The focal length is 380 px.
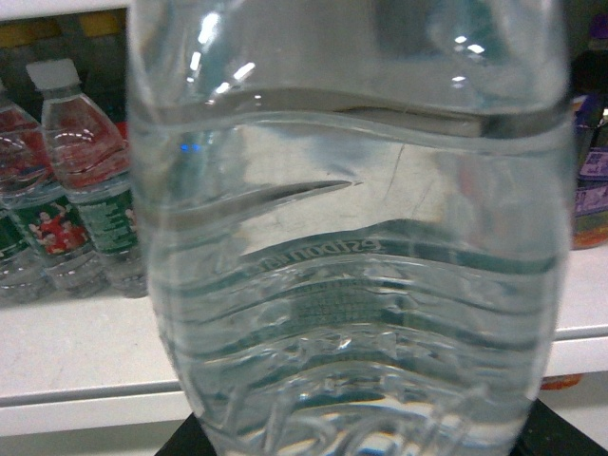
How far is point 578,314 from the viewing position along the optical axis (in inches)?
12.47

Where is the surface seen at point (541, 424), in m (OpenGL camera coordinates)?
(0.038, -0.031, -0.062)

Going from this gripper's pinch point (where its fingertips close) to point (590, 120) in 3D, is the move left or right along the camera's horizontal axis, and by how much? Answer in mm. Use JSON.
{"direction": "right", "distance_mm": 253}

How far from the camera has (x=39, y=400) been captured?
0.310 meters

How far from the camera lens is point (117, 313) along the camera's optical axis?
0.383m

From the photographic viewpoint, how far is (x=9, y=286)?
0.386 m

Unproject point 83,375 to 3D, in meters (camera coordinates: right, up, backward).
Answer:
(-0.196, -0.121, -0.325)

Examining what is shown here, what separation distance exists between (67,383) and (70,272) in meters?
0.108

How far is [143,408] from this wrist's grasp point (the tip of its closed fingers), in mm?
277

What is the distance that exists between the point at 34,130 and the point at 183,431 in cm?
35.5

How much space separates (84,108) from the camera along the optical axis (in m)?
0.304

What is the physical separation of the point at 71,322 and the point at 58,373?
6.2cm

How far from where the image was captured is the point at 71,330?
36.8 centimetres

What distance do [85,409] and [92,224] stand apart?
15.4 cm

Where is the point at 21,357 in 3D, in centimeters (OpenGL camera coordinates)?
(-26.5, -11.2, -34.6)

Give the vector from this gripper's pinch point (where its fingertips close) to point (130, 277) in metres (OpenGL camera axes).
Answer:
(-0.185, -0.018, -0.270)

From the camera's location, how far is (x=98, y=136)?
1.014ft

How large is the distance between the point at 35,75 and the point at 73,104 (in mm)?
30

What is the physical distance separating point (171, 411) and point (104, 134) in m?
0.234

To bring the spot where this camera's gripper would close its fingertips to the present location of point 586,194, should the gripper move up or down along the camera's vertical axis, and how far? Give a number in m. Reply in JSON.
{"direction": "up", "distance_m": 0.064}

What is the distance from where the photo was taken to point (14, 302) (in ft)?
1.319

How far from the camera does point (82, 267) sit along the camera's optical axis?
0.375 meters
